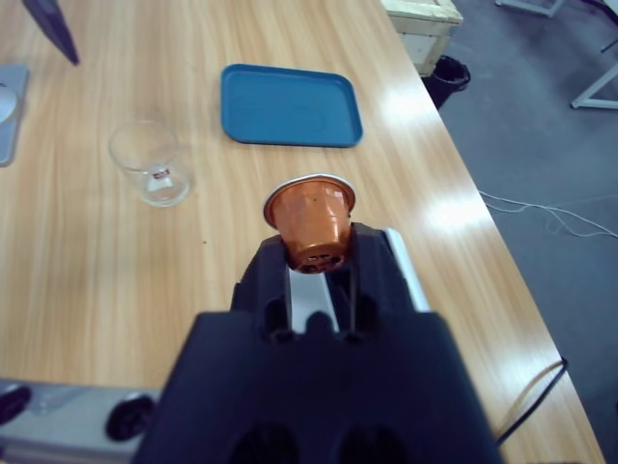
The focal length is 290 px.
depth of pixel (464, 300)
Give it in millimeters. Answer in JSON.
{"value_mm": 434}
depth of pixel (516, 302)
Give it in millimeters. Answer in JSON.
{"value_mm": 451}
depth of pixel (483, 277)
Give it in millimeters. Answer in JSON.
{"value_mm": 456}
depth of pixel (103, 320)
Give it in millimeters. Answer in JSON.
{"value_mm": 327}
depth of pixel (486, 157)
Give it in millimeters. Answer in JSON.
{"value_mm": 1688}
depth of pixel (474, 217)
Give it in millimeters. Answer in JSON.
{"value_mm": 502}
